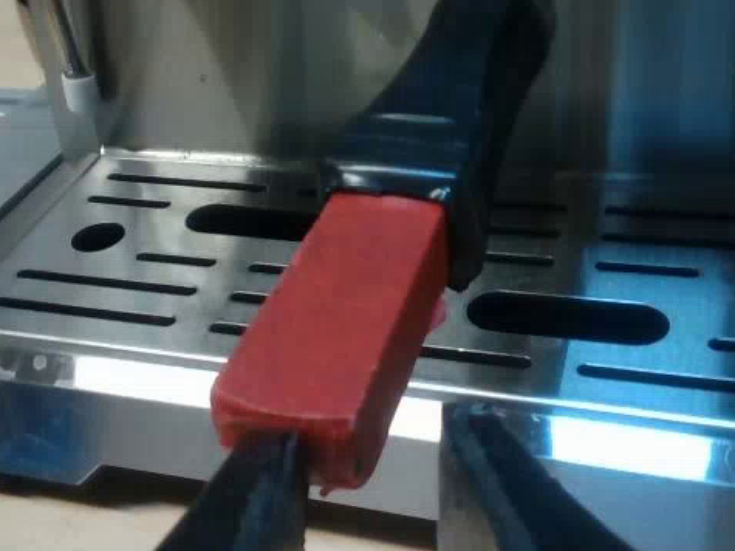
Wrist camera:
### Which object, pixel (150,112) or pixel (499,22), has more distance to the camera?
Pixel (150,112)

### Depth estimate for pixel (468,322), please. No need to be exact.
About 28 cm

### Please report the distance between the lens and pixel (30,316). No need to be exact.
About 30 cm

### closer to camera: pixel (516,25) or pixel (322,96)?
Pixel (516,25)

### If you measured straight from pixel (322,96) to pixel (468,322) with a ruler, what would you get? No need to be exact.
About 12 cm

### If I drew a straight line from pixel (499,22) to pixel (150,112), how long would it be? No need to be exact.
About 21 cm

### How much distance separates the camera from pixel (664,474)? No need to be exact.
About 23 cm

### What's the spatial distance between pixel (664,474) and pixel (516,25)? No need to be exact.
About 11 cm

